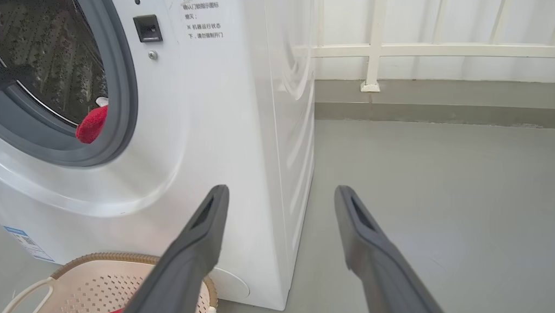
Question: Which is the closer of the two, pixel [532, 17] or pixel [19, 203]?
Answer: pixel [19, 203]

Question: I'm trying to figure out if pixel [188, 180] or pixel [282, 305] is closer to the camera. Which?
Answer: pixel [188, 180]

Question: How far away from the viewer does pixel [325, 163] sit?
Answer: 874 millimeters

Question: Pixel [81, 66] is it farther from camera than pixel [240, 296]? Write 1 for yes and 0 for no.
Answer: 1

